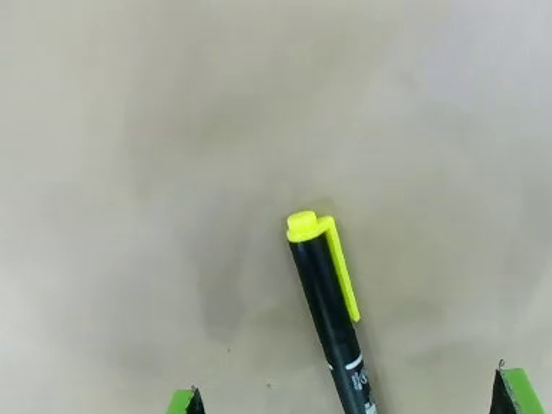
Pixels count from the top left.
(1) Is pixel (473, 130) nearer to the point the photo was taken from than pixel (292, 373)?
A. No B. Yes
Solution: B.
(2) Which is closer: pixel (32, 249), pixel (433, 72)?
A. pixel (32, 249) B. pixel (433, 72)
Solution: B.
(3) Pixel (454, 69) and pixel (539, 40): distance?
A. 27 millimetres B. 9 millimetres C. 15 millimetres D. 5 millimetres
Solution: A.
(4) How far is the slim black pen at (344, 365) from where the picture was taken?
A. 37 millimetres B. 152 millimetres C. 75 millimetres
Solution: B.
(5) Which is farther away in this picture, pixel (539, 40) or pixel (518, 345)?
A. pixel (539, 40) B. pixel (518, 345)
Solution: B.
(6) What's the camera depth reading for pixel (454, 69)?
A. 87 millimetres B. 133 millimetres
Solution: B.
